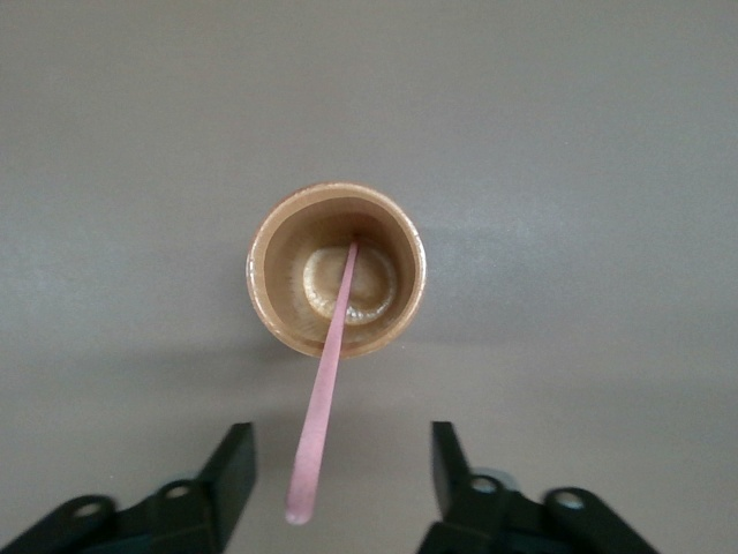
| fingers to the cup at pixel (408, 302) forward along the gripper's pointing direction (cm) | 4.3 |
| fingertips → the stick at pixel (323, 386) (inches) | 1.1 |
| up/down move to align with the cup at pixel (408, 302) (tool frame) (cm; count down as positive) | -4.4 |
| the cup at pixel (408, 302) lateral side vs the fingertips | right |
